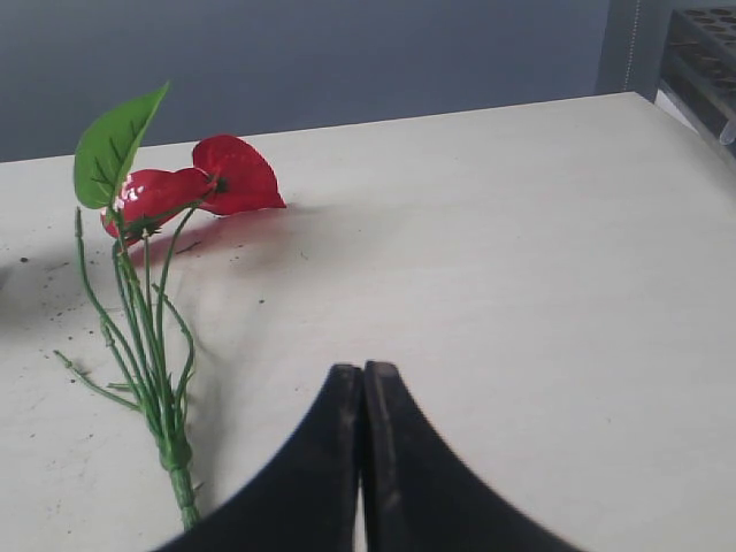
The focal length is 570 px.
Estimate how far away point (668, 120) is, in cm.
60.7
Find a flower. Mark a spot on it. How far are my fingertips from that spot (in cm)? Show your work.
Where the fingertips would meet: at (363, 403), depth ≈ 12.0 cm
Flower: at (242, 178), depth ≈ 48.8 cm
Forward = object depth - fingertip depth = 48.8 - 12.0 = 36.8 cm
Right of the fingertips ≈ -10.6 cm
Down from the fingertips ≈ -9.6 cm
Straight-line distance = sqrt(forward^2 + right^2 + down^2) = sqrt(36.8^2 + (-10.6)^2 + (-9.6)^2) = 39.5 cm
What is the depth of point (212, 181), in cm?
46.4
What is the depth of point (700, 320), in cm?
36.6
